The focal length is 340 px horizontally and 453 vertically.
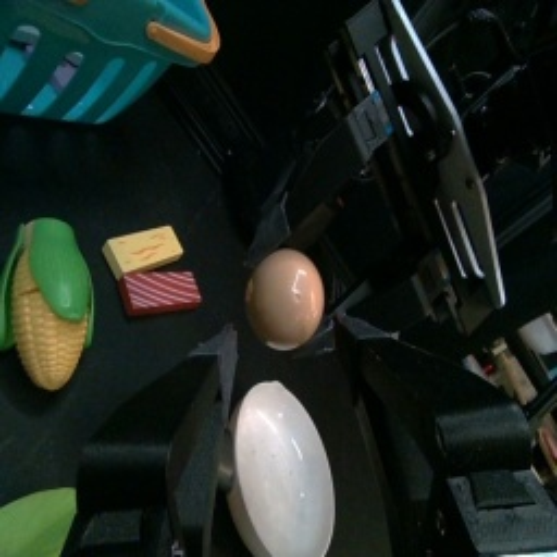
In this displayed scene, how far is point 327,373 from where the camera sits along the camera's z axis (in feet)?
1.52

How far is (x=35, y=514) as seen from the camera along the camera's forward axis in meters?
0.15

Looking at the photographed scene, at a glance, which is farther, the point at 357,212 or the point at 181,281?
the point at 357,212

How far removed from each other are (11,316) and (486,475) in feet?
0.73

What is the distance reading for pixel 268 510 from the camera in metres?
0.29

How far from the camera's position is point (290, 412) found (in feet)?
1.10

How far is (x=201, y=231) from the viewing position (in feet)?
1.26

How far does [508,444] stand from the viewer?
7.1 cm

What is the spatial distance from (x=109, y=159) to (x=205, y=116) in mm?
206

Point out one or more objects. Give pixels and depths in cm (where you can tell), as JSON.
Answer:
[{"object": "egg", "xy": [283, 296]}, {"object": "white ladle", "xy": [283, 468], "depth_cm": 32.0}, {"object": "corn cob", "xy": [48, 301], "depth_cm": 18.6}]

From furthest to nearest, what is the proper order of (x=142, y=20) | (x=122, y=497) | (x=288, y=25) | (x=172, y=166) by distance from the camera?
(x=288, y=25)
(x=172, y=166)
(x=142, y=20)
(x=122, y=497)

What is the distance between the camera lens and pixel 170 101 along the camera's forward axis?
1.475 feet

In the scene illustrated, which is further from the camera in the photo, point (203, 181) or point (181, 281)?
point (203, 181)

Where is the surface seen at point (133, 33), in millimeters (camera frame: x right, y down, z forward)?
(-106, -136, 247)

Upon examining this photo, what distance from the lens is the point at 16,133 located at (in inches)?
10.17

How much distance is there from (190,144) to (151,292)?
0.22 m

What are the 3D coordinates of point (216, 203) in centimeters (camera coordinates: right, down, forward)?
(-8.0, -7.4, 43.4)

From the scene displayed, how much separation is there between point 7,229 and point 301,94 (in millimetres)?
474
